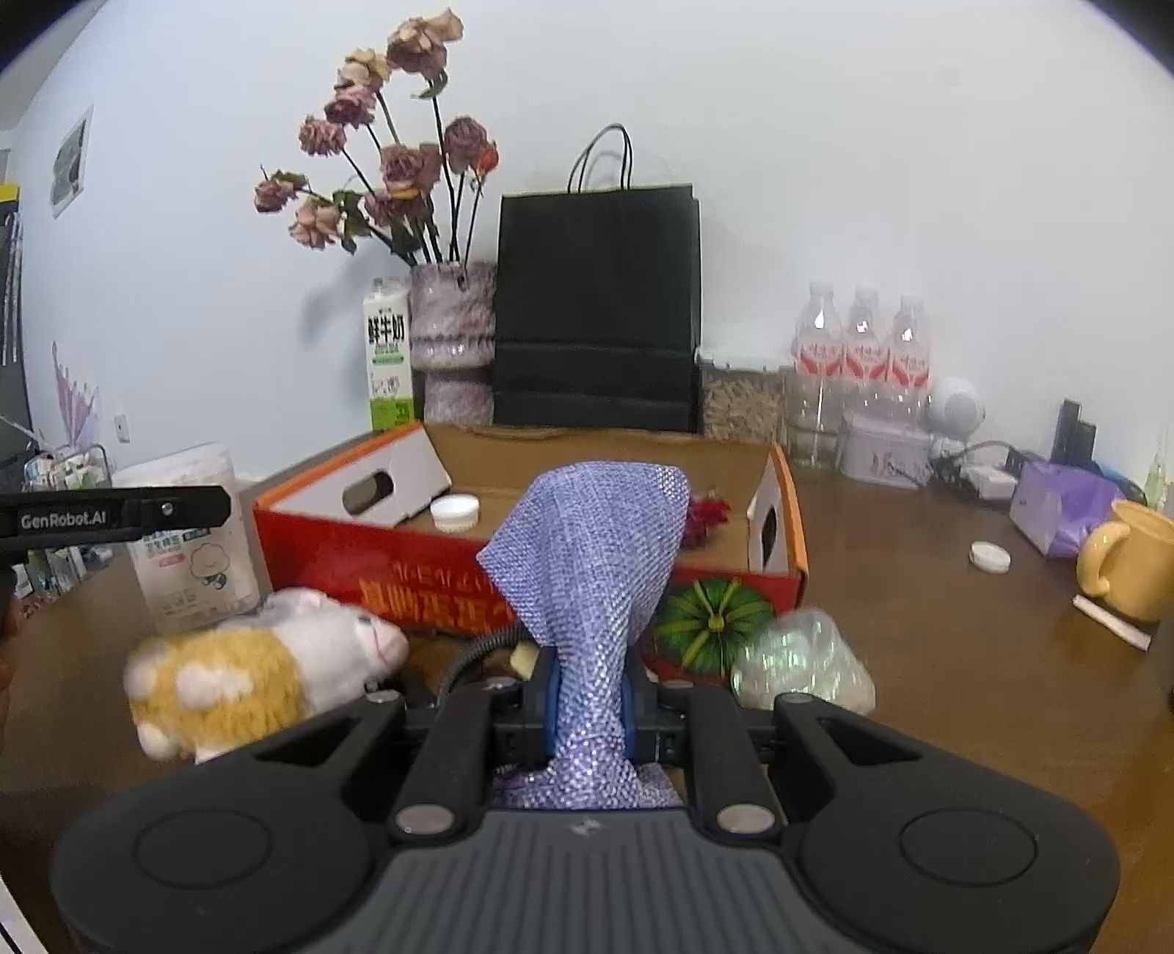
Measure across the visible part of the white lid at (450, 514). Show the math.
Real size ~ 4.1 cm
Edges: (432, 519), (479, 507)
Apparent size = sqrt((479 - 432)**2 + (519 - 507)**2) = 49 px
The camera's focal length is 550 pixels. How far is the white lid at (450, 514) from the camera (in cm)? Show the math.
Distance = focal length * real size / apparent size = 550 * 4.1 / 49 = 46.0 cm
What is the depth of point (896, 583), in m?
0.359
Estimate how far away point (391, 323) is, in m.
0.715
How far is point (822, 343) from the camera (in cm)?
60.6
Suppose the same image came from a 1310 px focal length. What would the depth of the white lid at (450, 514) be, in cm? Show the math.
Distance = focal length * real size / apparent size = 1310 * 4.1 / 49 = 109.6 cm
